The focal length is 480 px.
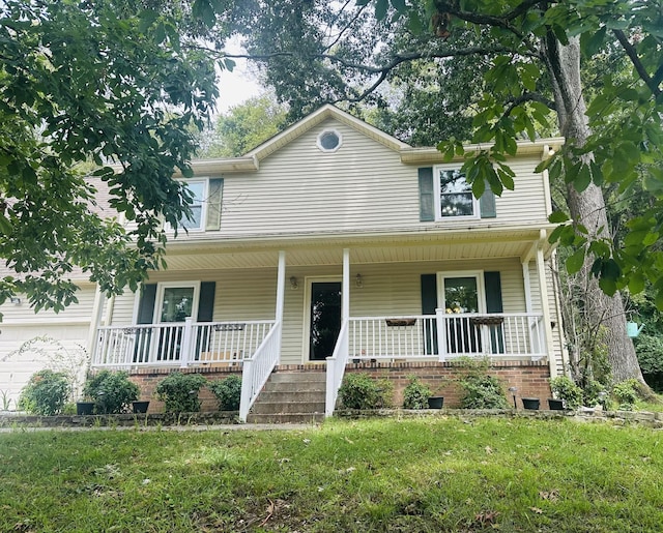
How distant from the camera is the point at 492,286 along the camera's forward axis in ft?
34.8

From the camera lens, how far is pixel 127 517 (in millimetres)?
3449

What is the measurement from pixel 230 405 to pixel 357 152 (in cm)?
676

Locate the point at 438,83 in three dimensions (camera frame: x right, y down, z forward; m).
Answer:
(3.33, -5.69, 14.90)

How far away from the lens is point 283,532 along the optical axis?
325 centimetres

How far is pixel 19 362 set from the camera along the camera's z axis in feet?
39.4

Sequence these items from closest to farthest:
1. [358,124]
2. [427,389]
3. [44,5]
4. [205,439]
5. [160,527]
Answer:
1. [160,527]
2. [44,5]
3. [205,439]
4. [427,389]
5. [358,124]

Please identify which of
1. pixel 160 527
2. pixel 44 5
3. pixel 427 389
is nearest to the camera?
pixel 160 527

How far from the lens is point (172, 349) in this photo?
11.0 m

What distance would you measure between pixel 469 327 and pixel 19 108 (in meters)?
8.18

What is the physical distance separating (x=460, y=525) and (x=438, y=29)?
10.3ft

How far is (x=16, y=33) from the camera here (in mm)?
4102

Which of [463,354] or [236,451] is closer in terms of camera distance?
[236,451]

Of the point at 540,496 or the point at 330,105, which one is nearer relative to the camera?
the point at 540,496

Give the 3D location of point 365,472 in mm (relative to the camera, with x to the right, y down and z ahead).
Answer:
(296, 1815, 4227)

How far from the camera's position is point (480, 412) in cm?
709

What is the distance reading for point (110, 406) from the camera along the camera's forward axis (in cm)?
825

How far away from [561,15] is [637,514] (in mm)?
3357

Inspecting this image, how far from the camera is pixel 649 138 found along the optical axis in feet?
6.58

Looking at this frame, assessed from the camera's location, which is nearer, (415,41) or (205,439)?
(205,439)

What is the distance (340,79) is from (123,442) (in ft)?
40.9

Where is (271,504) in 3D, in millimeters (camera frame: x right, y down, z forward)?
(-454, 1814, 3654)

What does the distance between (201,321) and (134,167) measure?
7.67 metres
